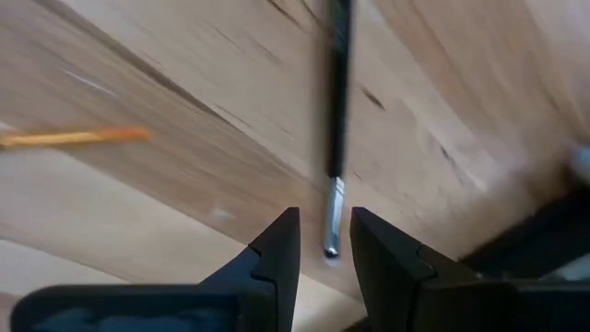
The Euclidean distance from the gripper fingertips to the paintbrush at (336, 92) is 4 cm.
